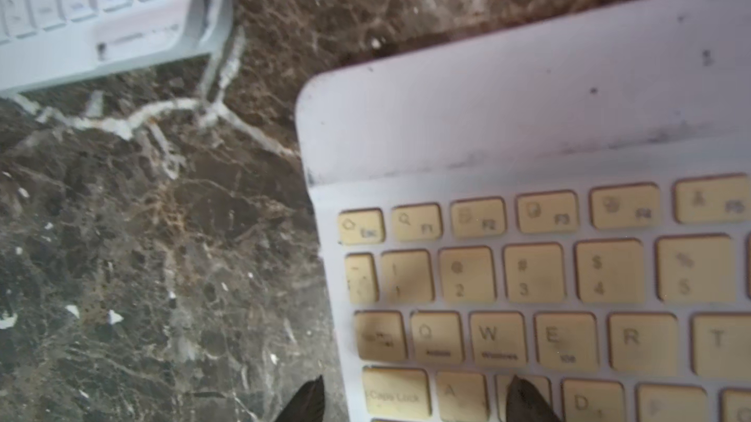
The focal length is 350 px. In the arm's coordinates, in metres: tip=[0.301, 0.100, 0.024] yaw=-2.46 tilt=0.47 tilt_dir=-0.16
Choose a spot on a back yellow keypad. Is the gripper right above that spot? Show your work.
Back yellow keypad: at (701, 308)
Going straight down, the gripper lands at: (421, 381)
Error right in the picture: about 0.064 m
Error up in the picture: about 0.030 m
Picture right, in the arm's axes = (cos(yaw), sin(yaw)) = (cos(-2.46), sin(-2.46)) = (-0.777, -0.630)
Picture up, in the arm's axes = (-sin(yaw), cos(yaw)) = (0.630, -0.777)
Move = error right * picture right + error up * picture up = 0.064 * (-0.777, -0.630) + 0.030 * (0.630, -0.777) = (-0.031, -0.064) m
Target = tip + move = (0.301, 0.100) + (-0.031, -0.064) = (0.270, 0.036) m
Distance to move = sqrt((-0.031)^2 + (-0.064)^2) = 0.071 m
Lined up (within 0.02 m)? 0.071 >= 0.02, so no
